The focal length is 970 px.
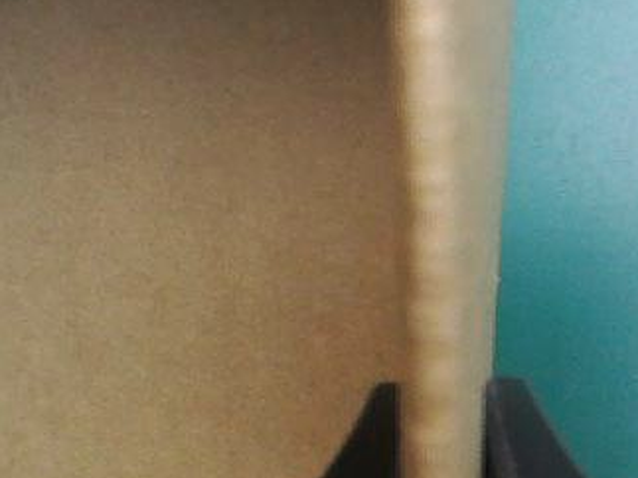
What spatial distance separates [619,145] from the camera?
1.021 feet

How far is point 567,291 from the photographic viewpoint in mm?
311

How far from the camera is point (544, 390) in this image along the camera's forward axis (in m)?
0.310

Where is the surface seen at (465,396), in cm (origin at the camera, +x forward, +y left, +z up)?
(10.1, -1.5, -1.6)

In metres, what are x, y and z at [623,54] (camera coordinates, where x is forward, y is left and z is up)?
(0.314, -0.101, 0.062)

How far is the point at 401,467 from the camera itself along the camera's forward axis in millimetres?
97

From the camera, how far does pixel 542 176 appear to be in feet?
1.049

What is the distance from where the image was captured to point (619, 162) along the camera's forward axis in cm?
31.0

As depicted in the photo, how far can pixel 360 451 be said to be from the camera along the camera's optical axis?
0.330ft

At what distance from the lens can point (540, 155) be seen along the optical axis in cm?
32.1

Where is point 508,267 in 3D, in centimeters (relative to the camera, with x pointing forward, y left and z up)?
(32.0, -6.3, -1.0)

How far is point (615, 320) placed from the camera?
30.4cm
